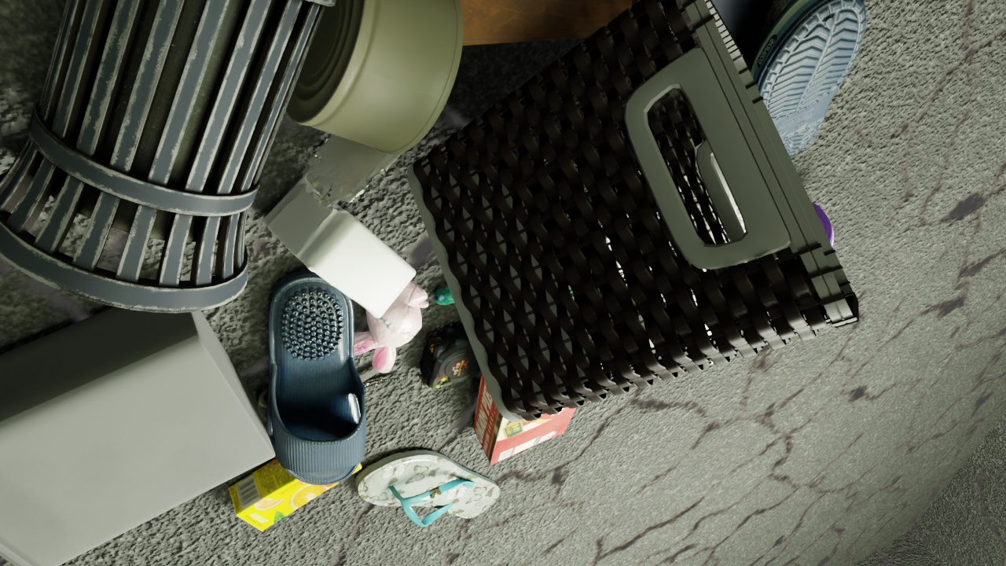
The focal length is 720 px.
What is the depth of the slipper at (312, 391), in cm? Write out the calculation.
Opposite edges: (313, 273), (313, 484)
True size parallel to the image plane ≈ 20.7 cm
Size in the image = 484 − 273 = 211 px
Distance = focal length × true size ÷ size in the image = 720 × 20.7 ÷ 211 = 70.6 cm
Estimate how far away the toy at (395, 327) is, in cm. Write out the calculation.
Opposite edges: (414, 281), (360, 355)
True size parallel to the image plane ≈ 9.3 cm
Size in the image = √((414 − 360)² + (355 − 281)²) = 92 px
Distance = focal length × true size ÷ size in the image = 720 × 9.3 ÷ 92 = 72.8 cm
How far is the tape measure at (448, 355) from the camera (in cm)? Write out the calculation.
Opposite edges: (420, 372), (473, 351)
True size parallel to the image plane ≈ 6.5 cm
Size in the image = √((473 − 420)² + (372 − 351)²) = 57 px
Distance = focal length × true size ÷ size in the image = 720 × 6.5 ÷ 57 = 82.1 cm
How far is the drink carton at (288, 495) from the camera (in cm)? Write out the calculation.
Opposite edges: (261, 531), (337, 483)
True size parallel to the image plane ≈ 10.2 cm
Size in the image = √((337 − 261)² + (531 − 483)²) = 90 px
Distance = focal length × true size ÷ size in the image = 720 × 10.2 ÷ 90 = 81.6 cm
